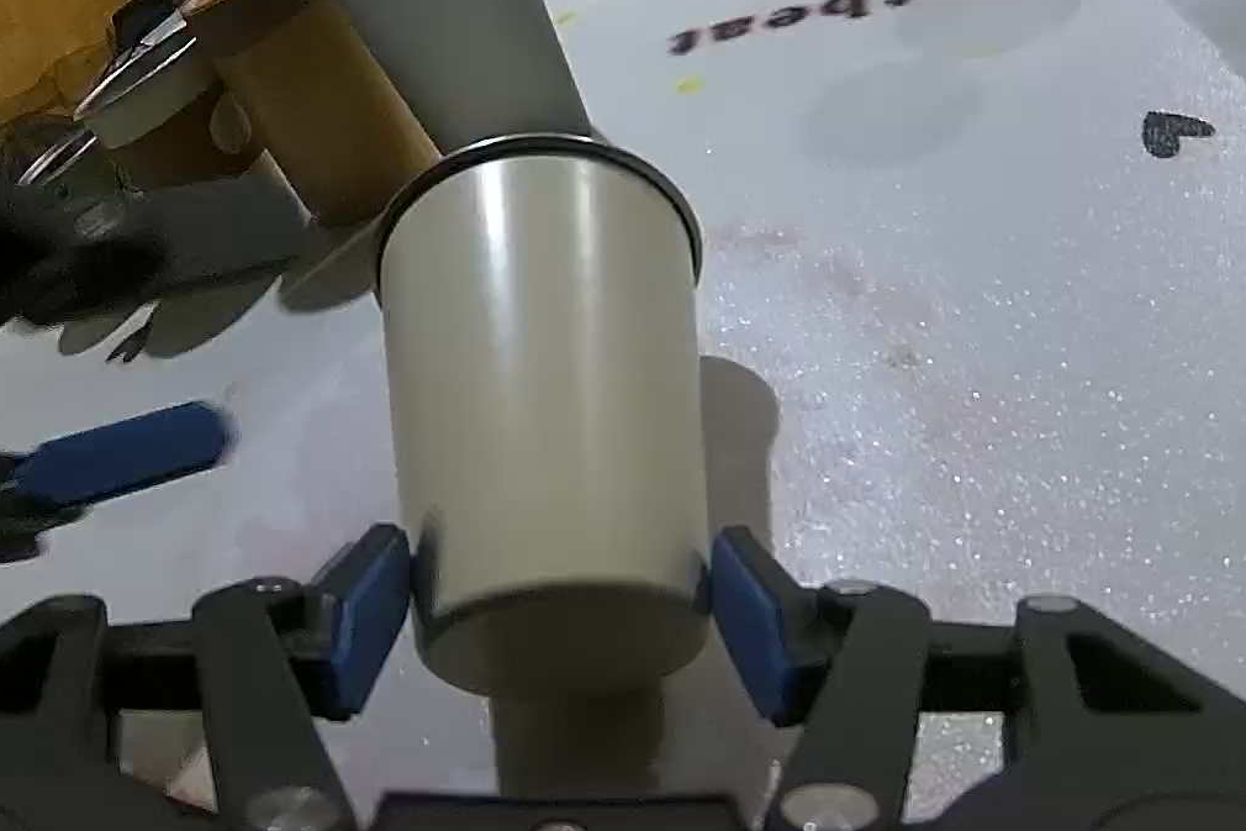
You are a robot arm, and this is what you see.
gripper opening for the metal cup @ (537,268) (centimetres)	4.9
the metal cup @ (537,268) end-to-end length (centimetres)	9.3
true distance the brown-sleeved cup @ (290,56) to the metal cup @ (537,268) (centimetres)	25.4
farther of the brown-sleeved cup @ (290,56) and the metal cup @ (537,268)	brown-sleeved cup
